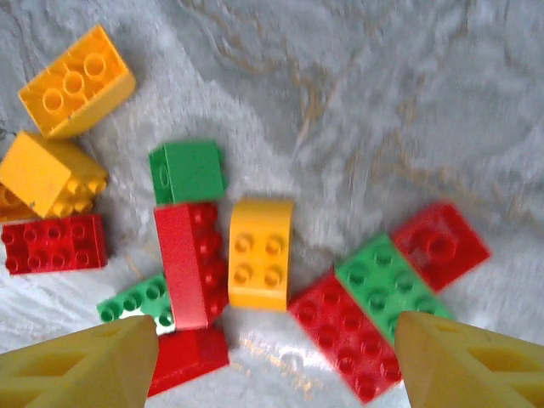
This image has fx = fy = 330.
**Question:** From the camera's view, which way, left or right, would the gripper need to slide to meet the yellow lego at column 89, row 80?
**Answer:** left

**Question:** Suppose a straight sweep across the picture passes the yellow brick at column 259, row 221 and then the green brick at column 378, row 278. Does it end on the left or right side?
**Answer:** right

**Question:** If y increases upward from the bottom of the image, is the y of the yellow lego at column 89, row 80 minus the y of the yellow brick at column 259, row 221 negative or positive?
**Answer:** positive

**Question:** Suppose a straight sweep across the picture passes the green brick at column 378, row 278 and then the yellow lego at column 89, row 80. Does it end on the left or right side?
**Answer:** left

